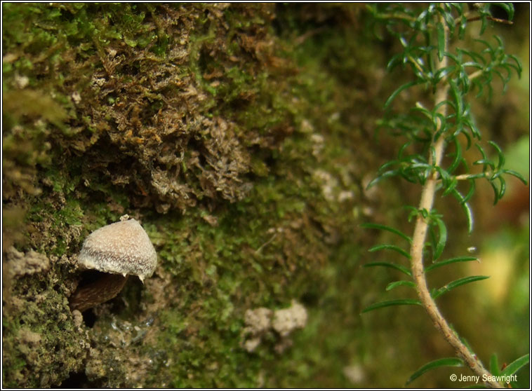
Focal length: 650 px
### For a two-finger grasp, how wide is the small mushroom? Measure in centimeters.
Around 1.0cm.

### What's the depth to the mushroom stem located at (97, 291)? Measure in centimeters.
Around 9.4cm.

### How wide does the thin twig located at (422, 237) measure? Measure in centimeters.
Around 0.2cm.

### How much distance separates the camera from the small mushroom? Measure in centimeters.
Around 8.9cm.

